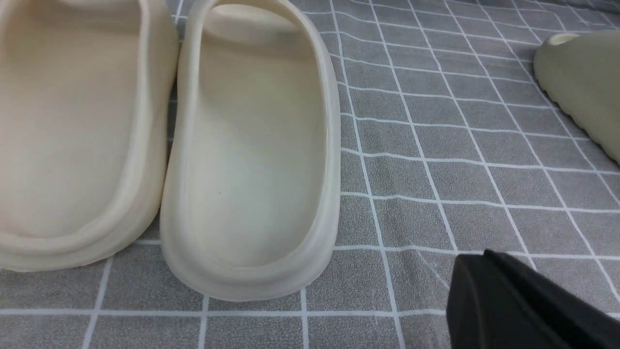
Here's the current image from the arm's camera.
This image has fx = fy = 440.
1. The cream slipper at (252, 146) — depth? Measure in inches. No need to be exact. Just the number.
10
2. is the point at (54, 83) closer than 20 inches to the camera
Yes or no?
yes
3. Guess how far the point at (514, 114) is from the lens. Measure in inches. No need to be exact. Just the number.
15
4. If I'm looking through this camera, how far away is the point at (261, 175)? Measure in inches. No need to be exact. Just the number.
10
